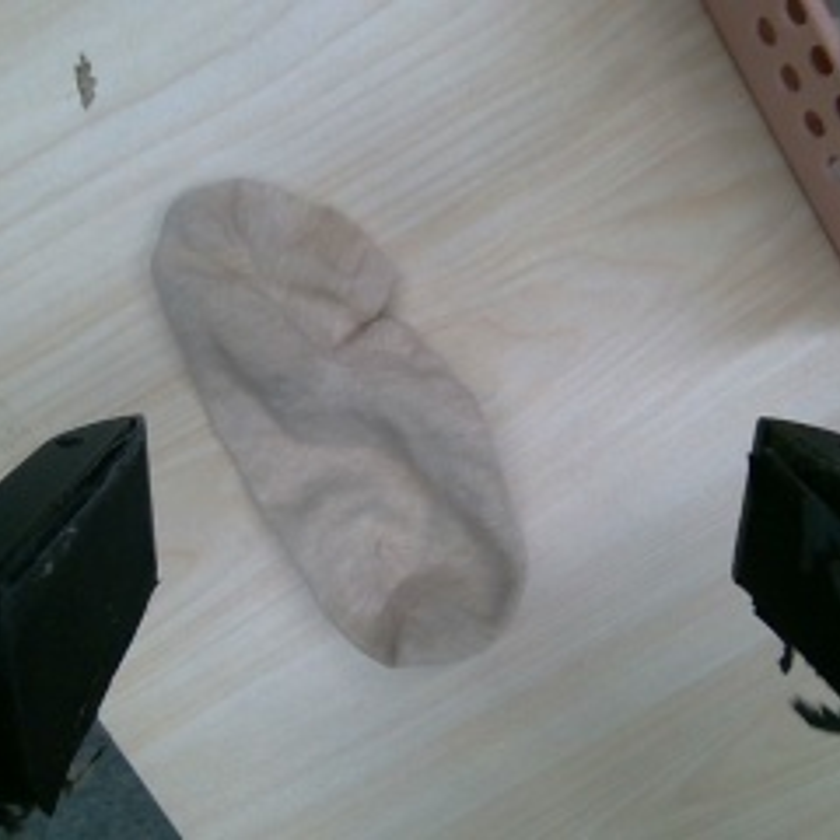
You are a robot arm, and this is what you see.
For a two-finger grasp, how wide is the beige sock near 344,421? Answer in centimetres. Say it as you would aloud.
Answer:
Seven centimetres.
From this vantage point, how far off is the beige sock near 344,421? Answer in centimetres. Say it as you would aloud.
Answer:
Twenty-five centimetres.
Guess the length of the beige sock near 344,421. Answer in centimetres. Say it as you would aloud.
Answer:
Seventeen centimetres.
